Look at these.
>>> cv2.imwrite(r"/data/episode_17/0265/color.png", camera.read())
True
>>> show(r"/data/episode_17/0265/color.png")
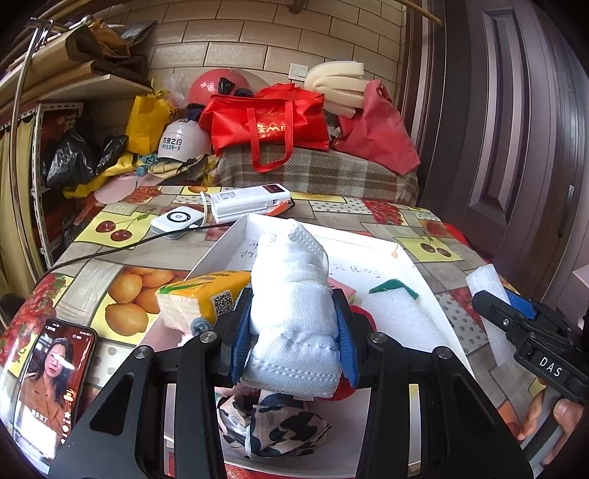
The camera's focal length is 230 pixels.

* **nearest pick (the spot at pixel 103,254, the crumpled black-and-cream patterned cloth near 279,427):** the crumpled black-and-cream patterned cloth near 279,427
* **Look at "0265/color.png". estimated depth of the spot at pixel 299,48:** 756 millimetres
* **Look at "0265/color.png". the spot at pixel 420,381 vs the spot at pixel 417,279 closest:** the spot at pixel 420,381
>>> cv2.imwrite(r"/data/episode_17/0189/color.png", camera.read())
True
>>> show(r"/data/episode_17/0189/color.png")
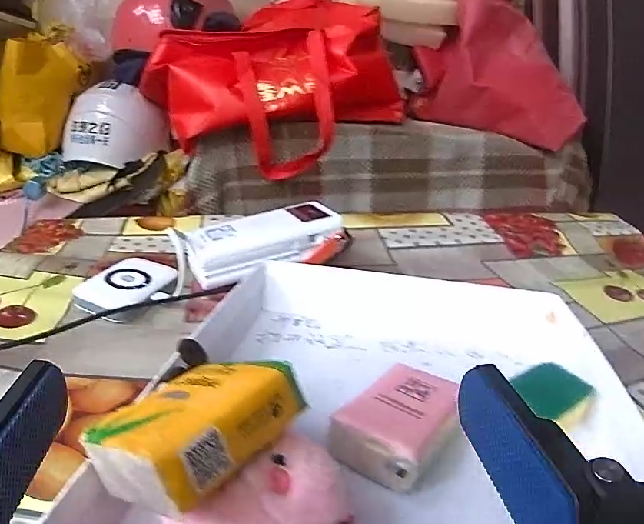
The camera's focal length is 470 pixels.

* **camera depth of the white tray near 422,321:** 356 millimetres
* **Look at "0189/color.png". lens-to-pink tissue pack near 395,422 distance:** 215 millimetres
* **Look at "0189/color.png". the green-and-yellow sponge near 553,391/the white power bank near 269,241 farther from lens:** the white power bank
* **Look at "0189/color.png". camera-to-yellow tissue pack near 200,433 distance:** 139 millimetres
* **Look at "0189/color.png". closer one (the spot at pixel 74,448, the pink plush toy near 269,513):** the pink plush toy near 269,513
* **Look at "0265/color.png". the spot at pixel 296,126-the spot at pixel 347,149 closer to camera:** the spot at pixel 296,126
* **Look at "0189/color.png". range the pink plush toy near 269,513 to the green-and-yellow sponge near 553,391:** 181 millimetres
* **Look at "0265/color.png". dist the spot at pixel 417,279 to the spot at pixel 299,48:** 1064 millimetres
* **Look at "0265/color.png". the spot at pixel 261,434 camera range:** 80 millimetres
